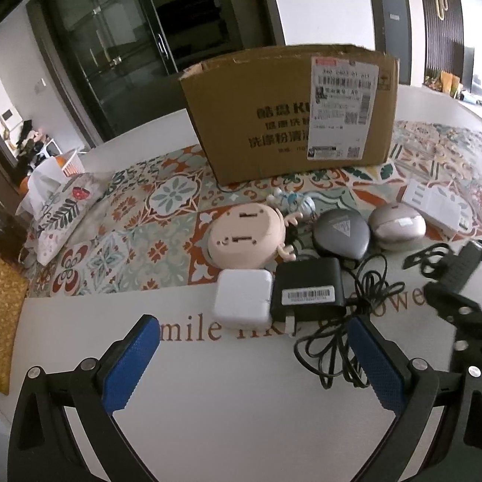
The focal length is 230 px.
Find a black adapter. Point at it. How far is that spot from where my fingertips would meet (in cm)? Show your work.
Where the fingertips would meet: pixel (253, 311), depth ≈ 13.1 cm
Black adapter: pixel (306, 293), depth ≈ 15.8 cm
Forward = object depth − fingertip depth = 15.8 − 13.1 = 2.7 cm
Right of the fingertips ≈ 3.8 cm
Down from the fingertips ≈ -0.5 cm
Total distance = √(forward² + right² + down²) = √(2.7² + 3.8² + (-0.5)²) = 4.7 cm
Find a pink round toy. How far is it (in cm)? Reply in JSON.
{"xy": [245, 237], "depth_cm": 19.2}
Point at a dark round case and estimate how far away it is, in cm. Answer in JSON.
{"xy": [342, 234], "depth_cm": 18.3}
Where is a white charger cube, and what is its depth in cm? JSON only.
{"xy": [243, 296], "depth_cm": 16.9}
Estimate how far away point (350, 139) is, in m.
0.23
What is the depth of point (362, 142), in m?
0.23
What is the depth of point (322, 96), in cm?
18.8
